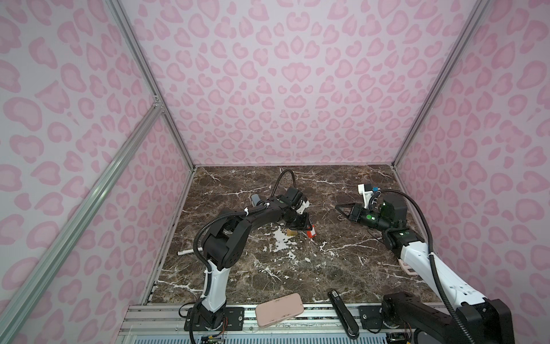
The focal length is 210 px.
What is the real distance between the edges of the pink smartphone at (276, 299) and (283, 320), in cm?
6.8
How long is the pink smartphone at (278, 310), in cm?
17.6
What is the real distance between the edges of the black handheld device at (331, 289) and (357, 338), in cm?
15.7
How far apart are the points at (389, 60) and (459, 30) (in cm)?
23.6
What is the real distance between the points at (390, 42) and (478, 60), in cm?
30.1
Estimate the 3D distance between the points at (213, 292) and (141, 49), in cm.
89.9
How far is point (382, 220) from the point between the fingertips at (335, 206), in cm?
16.9
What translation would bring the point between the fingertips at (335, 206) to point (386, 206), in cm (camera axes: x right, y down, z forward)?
11.1, -1.5, -15.3
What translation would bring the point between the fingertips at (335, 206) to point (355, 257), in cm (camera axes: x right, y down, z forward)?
10.9, 22.3, 10.5
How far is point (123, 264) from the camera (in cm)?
75.8
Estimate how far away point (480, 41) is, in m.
0.734
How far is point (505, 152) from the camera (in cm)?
67.1
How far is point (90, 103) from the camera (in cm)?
63.5
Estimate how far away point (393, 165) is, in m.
1.259
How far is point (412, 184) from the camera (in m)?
1.131
